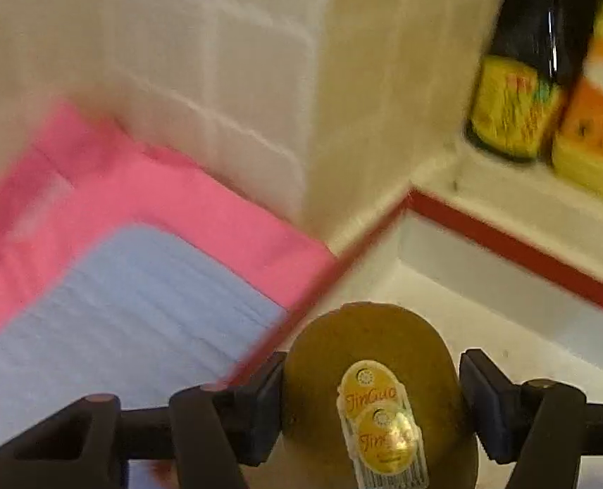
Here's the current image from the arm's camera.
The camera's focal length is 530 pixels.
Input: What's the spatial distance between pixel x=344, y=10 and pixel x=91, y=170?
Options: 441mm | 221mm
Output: 221mm
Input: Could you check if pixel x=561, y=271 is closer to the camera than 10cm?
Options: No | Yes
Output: No
